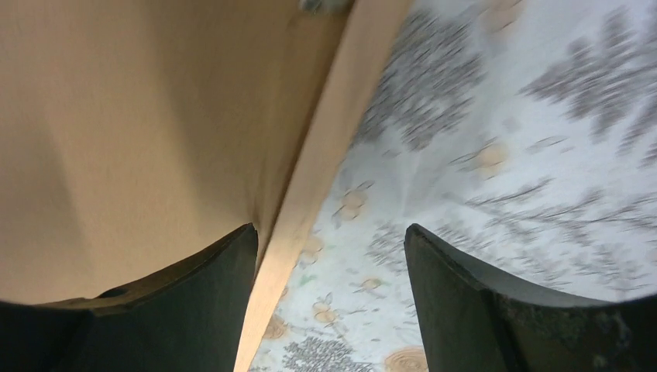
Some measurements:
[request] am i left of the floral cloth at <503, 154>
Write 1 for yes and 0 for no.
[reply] 1
